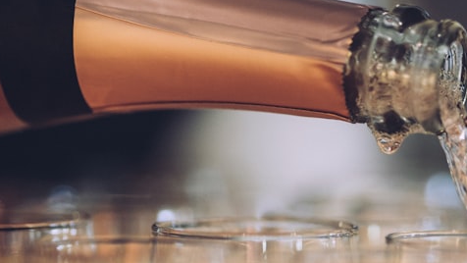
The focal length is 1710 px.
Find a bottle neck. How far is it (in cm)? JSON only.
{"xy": [208, 40], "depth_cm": 48.8}
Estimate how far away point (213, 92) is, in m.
0.494
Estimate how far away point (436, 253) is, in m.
0.420
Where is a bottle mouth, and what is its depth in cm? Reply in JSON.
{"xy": [406, 73], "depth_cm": 45.3}
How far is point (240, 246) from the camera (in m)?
0.421
